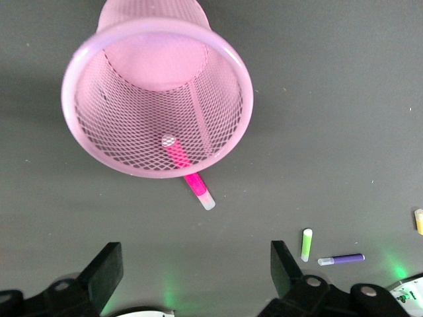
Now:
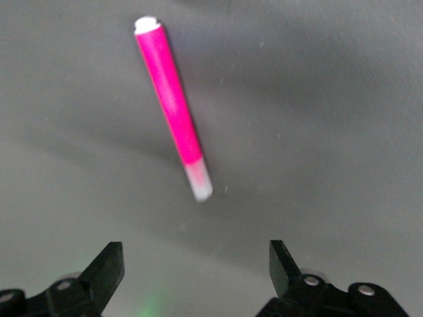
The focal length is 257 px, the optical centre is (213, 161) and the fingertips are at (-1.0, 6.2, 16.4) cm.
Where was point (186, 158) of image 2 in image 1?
[198, 194]
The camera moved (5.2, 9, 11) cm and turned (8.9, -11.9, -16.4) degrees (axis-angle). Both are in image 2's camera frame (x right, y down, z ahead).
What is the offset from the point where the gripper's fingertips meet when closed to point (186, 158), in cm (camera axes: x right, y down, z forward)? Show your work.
Same point in image 1: (198, 194)
Lens distortion: small
With the camera's turn undone = (198, 194) rotated by (-8.9, 11.9, 16.4) degrees = (236, 238)
Disparity in y = 238 − 158 = 80 px
Pixels from centre = 238 − 161 = 77 px
Depth = (focal length × move down − pixels from centre × move ahead) / disparity = (257 × 9 − 77 × 11) / 80 = (2313 − 847) / 80 = 1466 / 80 = 18.3 cm
Right of the camera = (x − centre x) × depth / focal length = (186 − 213) × 18.3 / 257 = -1.9 cm
Down from the camera = (y − centre y) × depth / focal length = (158 − 161) × 18.3 / 257 = -0.2 cm
From the fingertips = (right, down, depth) − fingertips = (-1.9, -0.2, 18.3) − (-1.0, 6.2, 16.4) = (-0.9, -6.4, 1.9) cm
Would the fingertips close on that exact spot? no
